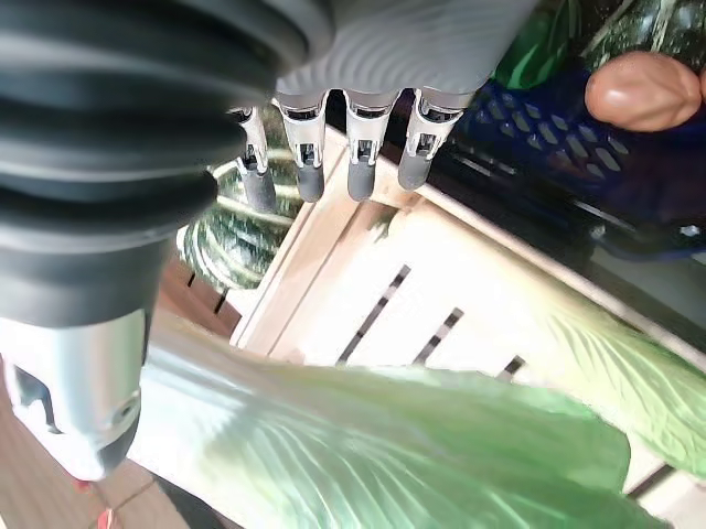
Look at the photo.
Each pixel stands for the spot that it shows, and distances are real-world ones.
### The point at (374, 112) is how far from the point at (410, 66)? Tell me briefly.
Close to 60 millimeters.

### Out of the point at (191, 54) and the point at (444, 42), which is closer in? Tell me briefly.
the point at (191, 54)

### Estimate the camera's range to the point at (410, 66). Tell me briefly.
80 millimeters from the camera.

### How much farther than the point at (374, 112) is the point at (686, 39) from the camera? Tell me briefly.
I'd say 199 millimeters.

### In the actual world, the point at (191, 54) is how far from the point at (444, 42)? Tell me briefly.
Around 54 millimeters.

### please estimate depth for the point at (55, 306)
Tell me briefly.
The camera is 53 millimeters from the point at (55, 306).

